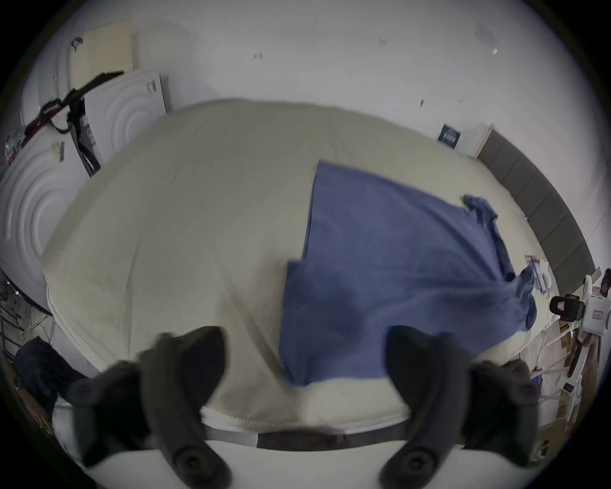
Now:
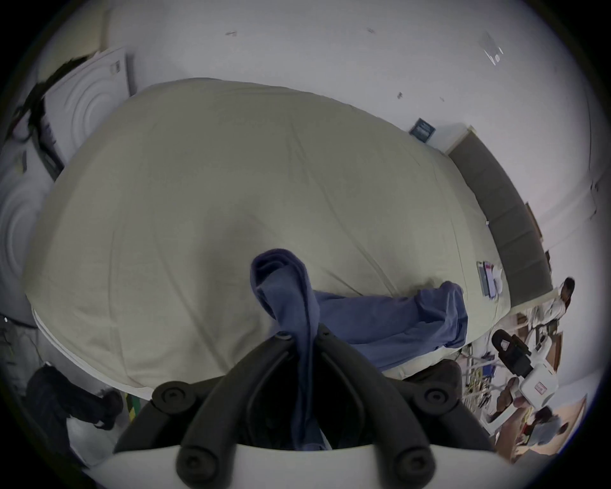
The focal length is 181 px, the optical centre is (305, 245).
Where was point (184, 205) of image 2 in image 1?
[247, 180]
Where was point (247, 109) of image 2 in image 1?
[292, 116]
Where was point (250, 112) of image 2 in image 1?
[295, 118]
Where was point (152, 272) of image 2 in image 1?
[206, 240]
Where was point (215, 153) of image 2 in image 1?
[272, 144]
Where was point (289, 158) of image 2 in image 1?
[344, 150]
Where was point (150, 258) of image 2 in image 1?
[205, 226]
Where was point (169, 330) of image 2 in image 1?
[221, 306]
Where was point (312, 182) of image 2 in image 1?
[371, 169]
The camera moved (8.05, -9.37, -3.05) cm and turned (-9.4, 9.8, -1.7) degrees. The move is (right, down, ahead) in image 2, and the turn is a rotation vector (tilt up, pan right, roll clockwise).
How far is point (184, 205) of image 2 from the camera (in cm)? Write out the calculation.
Match in image 1: (247, 180)
Lens distortion: too large to triangulate
Depth by eye ≈ 29.4 cm
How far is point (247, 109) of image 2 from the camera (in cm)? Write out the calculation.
Match in image 1: (292, 116)
Lens distortion: too large to triangulate
Depth by eye ≈ 50.0 cm
